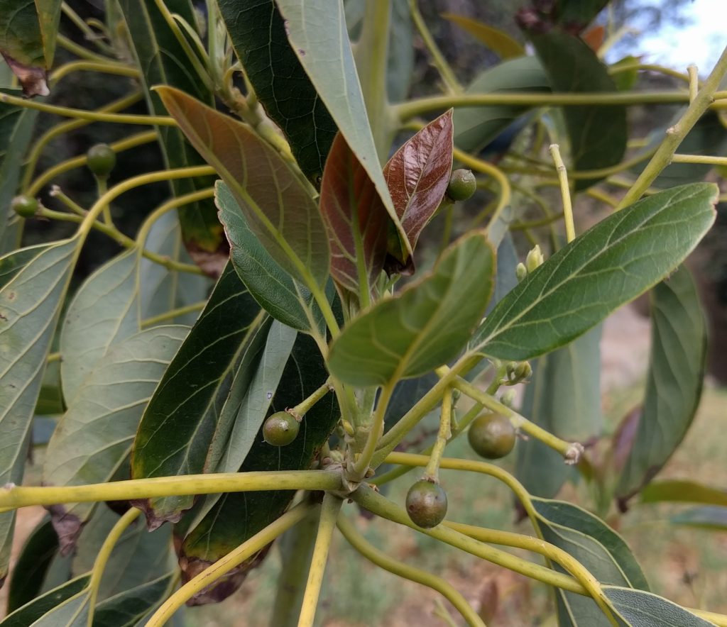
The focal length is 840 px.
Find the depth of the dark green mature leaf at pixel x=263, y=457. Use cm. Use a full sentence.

The depth of the dark green mature leaf at pixel x=263, y=457 is 27.7 cm.

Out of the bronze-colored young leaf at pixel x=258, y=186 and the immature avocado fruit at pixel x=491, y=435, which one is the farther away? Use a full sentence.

Of the bronze-colored young leaf at pixel x=258, y=186 and the immature avocado fruit at pixel x=491, y=435, the more distant from the viewpoint is the immature avocado fruit.

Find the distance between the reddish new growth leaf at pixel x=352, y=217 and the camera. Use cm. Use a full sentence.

Along the camera's viewing axis, the reddish new growth leaf at pixel x=352, y=217 is 22.5 cm out.

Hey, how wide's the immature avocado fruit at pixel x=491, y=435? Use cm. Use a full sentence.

The width of the immature avocado fruit at pixel x=491, y=435 is 1.4 cm.

